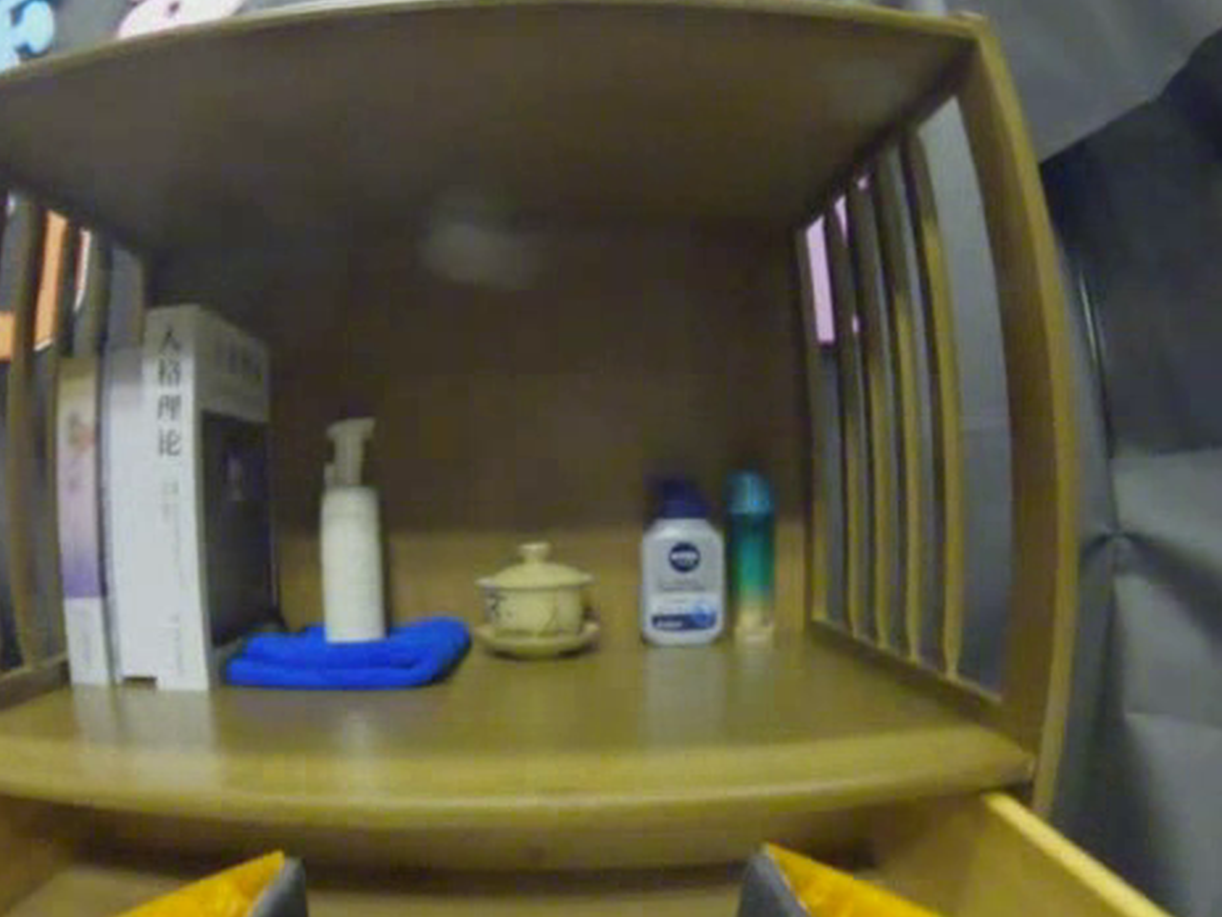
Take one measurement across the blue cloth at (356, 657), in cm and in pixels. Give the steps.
Real size ≈ 15.8 cm
Endpoints: (227, 669), (468, 648)
Size in the image = √((468 - 227)² + (669 - 648)²) = 242 px
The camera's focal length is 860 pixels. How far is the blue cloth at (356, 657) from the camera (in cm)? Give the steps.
Depth = focal length · real size / size in the image = 860 · 15.8 / 242 = 56.1 cm
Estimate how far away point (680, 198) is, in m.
0.55
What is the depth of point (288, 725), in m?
0.43
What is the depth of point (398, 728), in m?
0.42
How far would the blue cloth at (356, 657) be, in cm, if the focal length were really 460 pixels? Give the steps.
Depth = focal length · real size / size in the image = 460 · 15.8 / 242 = 30.0 cm
